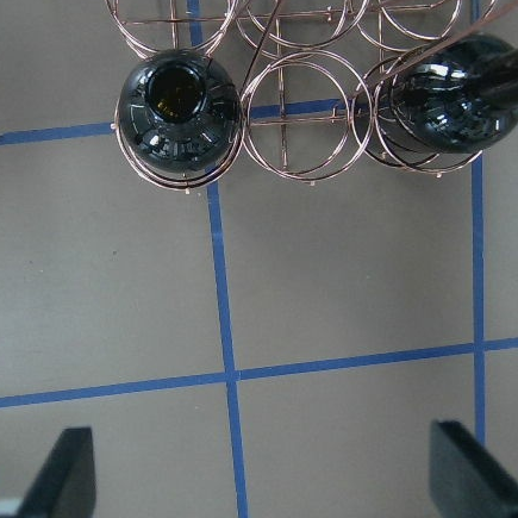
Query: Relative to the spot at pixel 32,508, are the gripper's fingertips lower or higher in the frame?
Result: higher
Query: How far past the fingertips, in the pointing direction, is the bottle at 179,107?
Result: 76 millimetres
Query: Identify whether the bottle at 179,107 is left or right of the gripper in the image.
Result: left
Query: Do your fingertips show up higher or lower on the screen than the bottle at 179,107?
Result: lower
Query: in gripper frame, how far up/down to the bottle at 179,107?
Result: up by 103 millimetres
